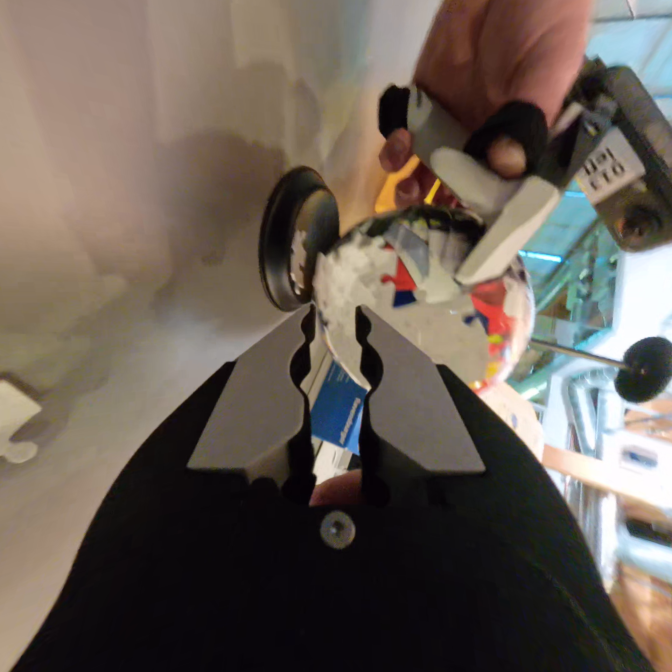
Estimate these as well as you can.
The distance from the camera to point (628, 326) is two hundred seventy-seven centimetres.
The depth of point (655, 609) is two hundred thirty-eight centimetres.
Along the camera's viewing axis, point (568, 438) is three hundred forty-one centimetres out.
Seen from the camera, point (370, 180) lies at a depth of twenty-six centimetres.
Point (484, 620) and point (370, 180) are twenty-nine centimetres apart.
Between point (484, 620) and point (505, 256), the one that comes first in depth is point (484, 620).
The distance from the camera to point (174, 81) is nine centimetres.
